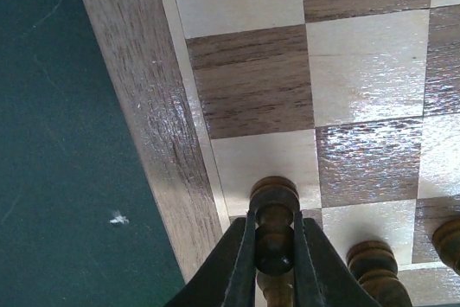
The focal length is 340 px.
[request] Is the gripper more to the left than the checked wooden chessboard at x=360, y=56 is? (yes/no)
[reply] yes
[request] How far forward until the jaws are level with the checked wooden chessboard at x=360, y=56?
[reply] 1.5 centimetres.
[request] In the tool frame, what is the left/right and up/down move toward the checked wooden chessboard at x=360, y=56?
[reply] Right by 2.2 centimetres and up by 4.7 centimetres.
